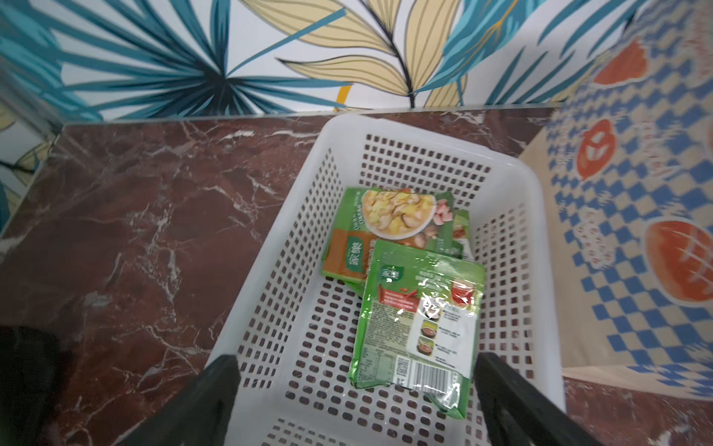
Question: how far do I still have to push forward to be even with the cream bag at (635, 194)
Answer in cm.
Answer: 12.4 centimetres

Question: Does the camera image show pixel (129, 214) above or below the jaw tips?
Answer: Above

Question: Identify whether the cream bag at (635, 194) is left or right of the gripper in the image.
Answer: Right

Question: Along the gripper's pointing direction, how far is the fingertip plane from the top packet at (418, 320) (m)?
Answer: 0.143 metres

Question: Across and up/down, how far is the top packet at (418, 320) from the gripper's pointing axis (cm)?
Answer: Right: 7.1 centimetres, down: 13.3 centimetres

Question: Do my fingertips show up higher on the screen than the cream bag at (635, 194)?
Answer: No

